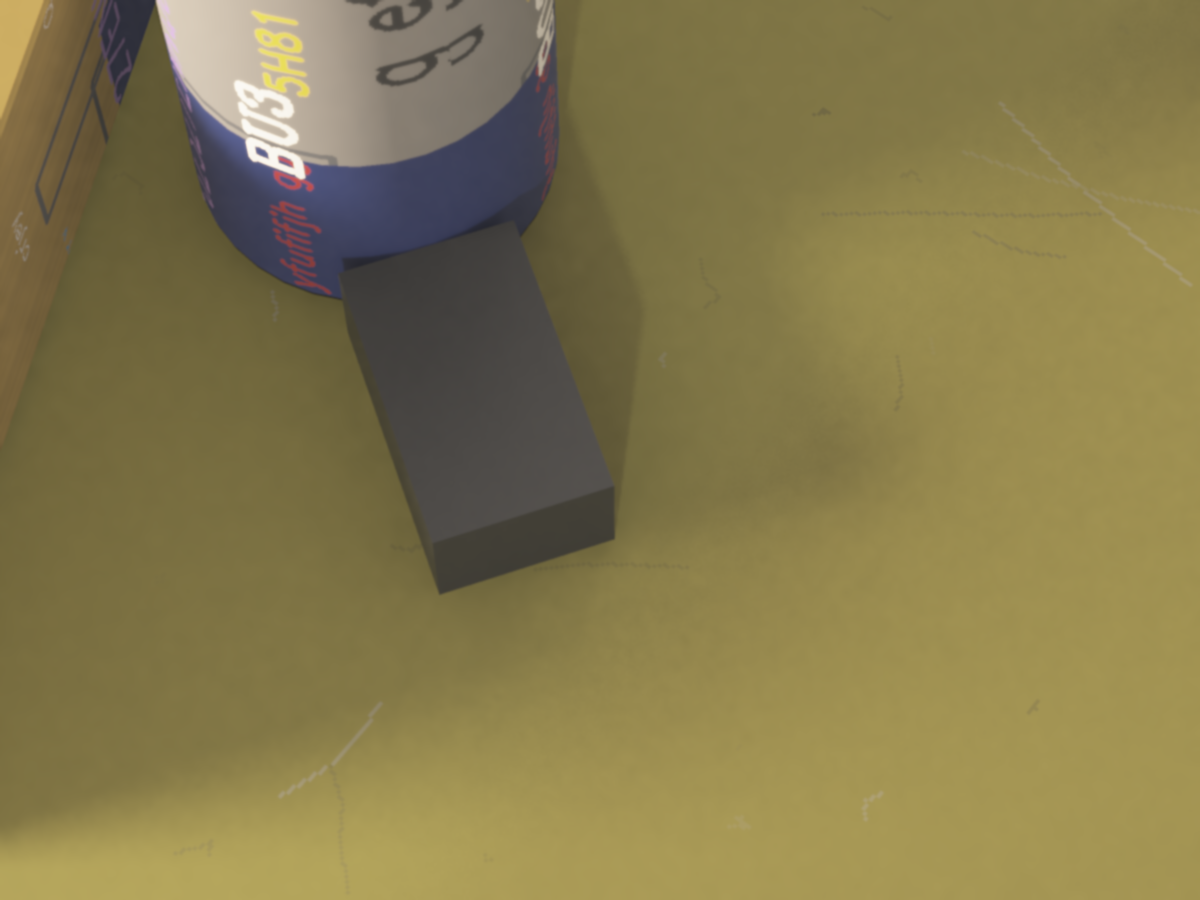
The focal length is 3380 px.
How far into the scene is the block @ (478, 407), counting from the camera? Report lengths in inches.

22.4

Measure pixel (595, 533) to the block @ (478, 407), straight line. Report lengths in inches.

1.2

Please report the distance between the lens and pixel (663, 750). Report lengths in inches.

22.3

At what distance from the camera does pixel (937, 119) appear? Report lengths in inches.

24.3

